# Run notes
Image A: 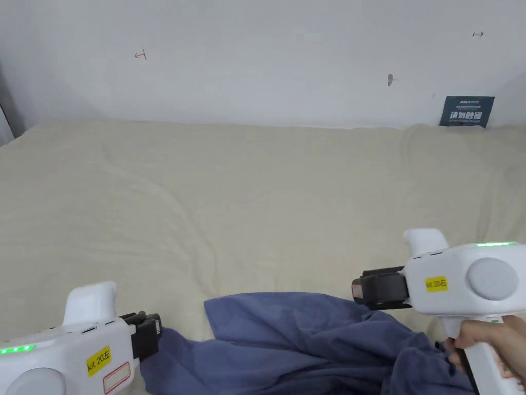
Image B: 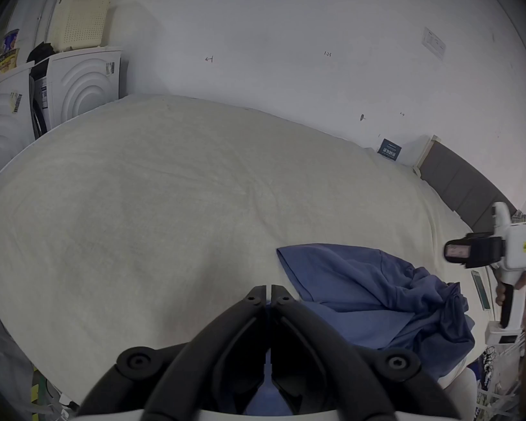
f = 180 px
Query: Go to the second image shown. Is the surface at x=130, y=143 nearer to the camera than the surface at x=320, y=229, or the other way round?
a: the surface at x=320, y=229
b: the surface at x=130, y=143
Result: a
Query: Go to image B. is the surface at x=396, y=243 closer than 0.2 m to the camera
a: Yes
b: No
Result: b
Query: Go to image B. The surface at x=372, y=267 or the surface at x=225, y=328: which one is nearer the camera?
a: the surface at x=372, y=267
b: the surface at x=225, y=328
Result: b
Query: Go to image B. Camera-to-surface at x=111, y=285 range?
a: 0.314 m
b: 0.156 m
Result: b
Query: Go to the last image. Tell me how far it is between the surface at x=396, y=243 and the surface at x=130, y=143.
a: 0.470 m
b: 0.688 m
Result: b
